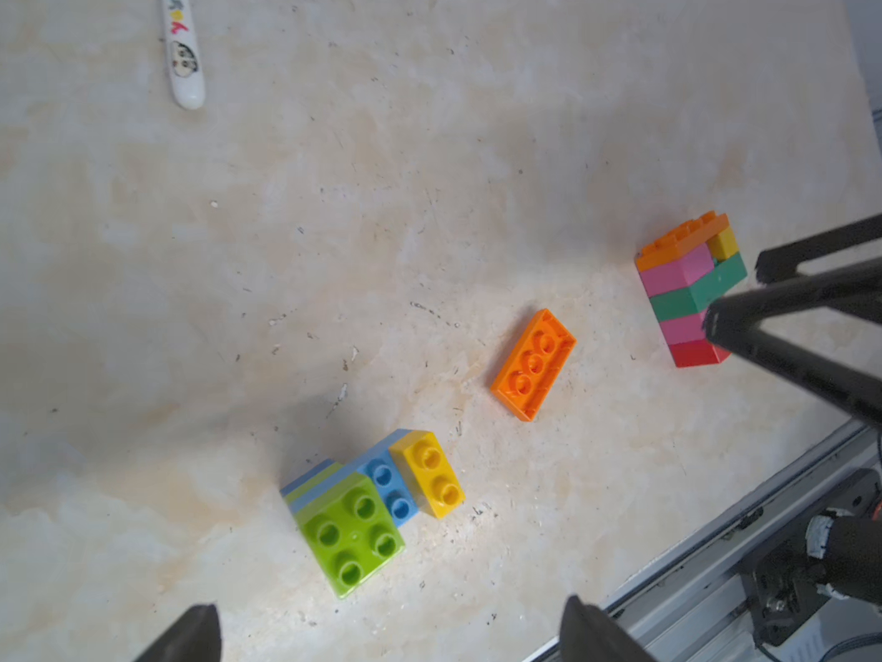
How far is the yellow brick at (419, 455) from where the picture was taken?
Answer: Roughly 16.7 cm.
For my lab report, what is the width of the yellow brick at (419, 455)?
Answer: Roughly 1.8 cm.
